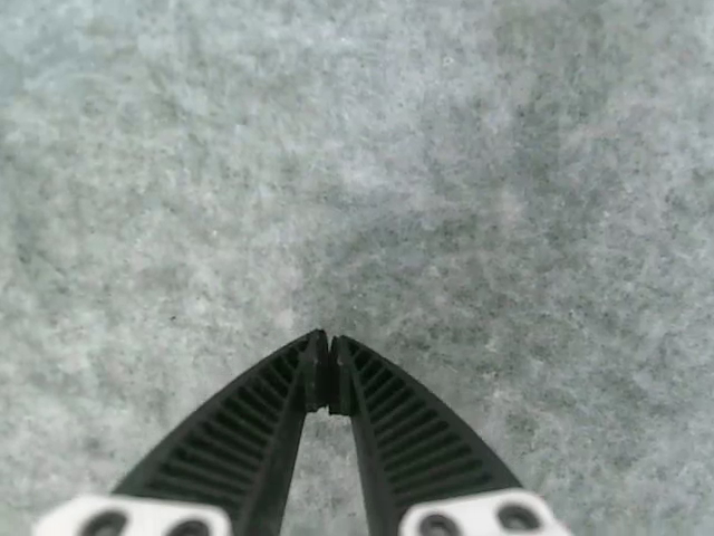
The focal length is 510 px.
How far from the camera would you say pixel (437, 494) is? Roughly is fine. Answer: 8 centimeters.
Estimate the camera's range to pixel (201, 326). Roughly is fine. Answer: 13 centimeters.
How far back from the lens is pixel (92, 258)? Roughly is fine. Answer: 13 centimeters.
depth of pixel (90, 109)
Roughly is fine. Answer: 13 centimeters.
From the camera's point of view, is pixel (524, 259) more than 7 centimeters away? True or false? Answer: True.
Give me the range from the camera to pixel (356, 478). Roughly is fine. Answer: 14 centimeters.
